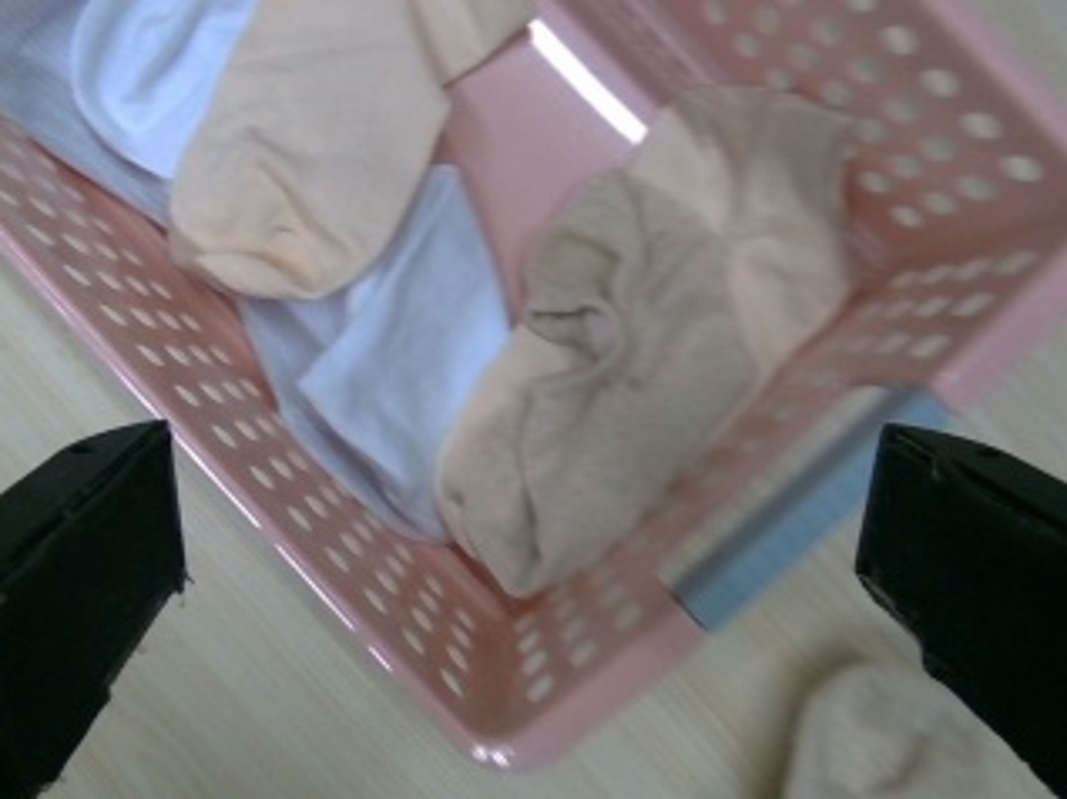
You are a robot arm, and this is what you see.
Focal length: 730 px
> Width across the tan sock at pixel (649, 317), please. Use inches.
2.8 inches
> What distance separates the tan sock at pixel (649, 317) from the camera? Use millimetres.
240 millimetres
